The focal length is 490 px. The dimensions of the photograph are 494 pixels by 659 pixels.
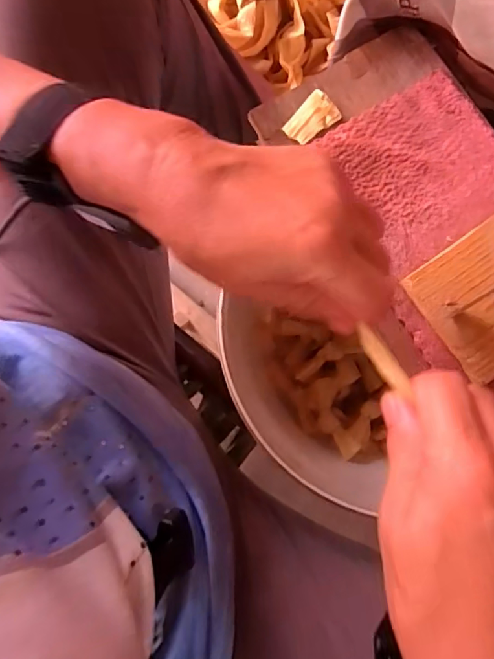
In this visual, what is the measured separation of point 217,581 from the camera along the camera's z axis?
338mm

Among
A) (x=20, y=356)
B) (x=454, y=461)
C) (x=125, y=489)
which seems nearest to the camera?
(x=454, y=461)

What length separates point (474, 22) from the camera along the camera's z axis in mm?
303

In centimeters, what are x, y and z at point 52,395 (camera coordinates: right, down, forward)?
(-11.3, 3.3, 34.4)

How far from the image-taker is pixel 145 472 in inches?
12.80

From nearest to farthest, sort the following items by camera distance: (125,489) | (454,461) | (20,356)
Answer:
(454,461) < (125,489) < (20,356)

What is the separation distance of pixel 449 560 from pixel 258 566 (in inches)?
8.61

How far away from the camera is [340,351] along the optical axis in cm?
49.2

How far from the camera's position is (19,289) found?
16.12 inches

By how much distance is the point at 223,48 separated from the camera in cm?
43.0

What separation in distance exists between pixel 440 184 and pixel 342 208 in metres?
0.171

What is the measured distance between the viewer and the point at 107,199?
0.782 ft

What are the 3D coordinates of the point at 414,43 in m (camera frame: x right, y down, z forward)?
(0.140, -0.240, 0.359)

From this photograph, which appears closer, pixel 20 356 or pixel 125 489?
pixel 125 489

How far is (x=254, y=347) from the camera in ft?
1.657

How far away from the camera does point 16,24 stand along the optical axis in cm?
35.0

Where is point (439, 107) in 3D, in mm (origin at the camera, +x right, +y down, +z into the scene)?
(154, -178, 346)

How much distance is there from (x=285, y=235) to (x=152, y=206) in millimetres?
62

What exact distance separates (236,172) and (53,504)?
0.181 m

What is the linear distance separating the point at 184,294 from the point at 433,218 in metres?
0.436

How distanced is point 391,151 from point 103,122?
0.218m

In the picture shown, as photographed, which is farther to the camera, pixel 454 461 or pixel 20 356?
pixel 20 356
